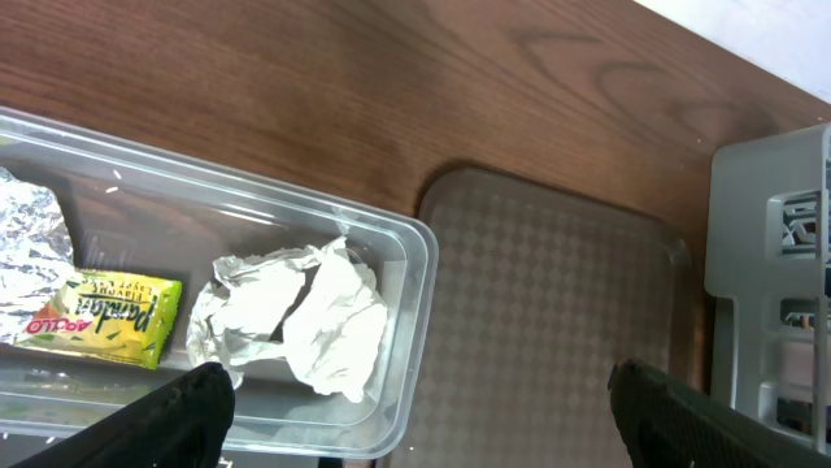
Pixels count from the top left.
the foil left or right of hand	left
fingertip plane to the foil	15.0 centimetres
